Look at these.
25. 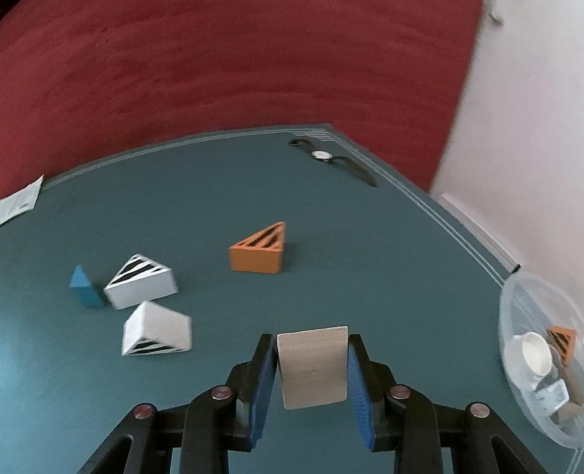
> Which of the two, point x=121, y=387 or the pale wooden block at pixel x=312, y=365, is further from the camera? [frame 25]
point x=121, y=387
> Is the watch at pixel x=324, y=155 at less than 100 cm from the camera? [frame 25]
Yep.
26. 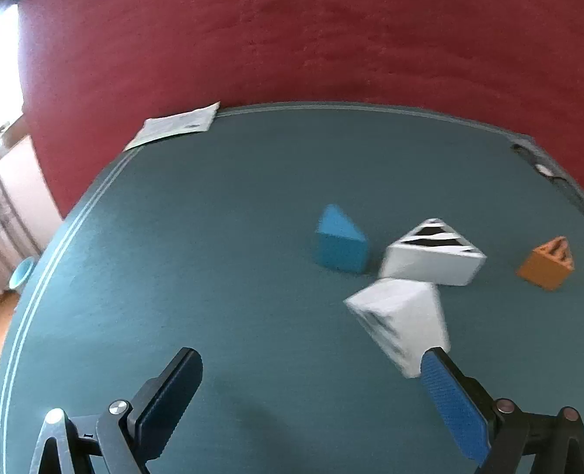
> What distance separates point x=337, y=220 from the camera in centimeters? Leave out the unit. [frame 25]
31.1
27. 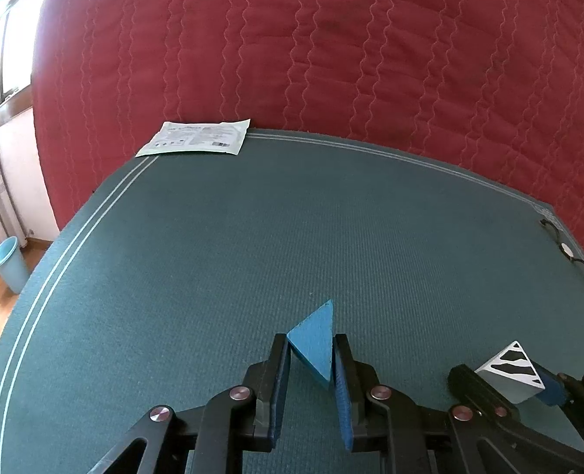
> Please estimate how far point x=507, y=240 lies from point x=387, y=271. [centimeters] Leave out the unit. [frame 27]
19.6
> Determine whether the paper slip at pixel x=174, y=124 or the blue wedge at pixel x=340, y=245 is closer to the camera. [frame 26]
blue wedge
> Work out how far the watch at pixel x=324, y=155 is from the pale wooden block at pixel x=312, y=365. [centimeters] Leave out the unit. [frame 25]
38.7
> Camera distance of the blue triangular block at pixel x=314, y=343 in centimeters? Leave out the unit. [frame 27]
10.2
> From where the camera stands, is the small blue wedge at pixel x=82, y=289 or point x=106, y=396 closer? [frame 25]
point x=106, y=396
